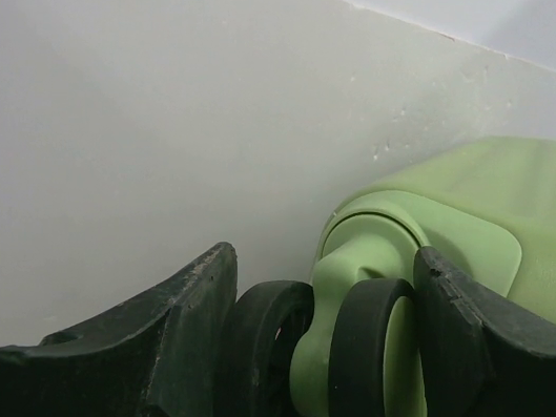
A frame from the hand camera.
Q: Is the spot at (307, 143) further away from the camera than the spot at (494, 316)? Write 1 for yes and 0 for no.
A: 1
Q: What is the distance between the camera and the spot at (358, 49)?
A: 0.369 m
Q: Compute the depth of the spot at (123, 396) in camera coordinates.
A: 0.067 m
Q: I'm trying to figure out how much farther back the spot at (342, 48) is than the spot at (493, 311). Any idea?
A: 0.276 m
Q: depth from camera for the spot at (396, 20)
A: 0.378 m
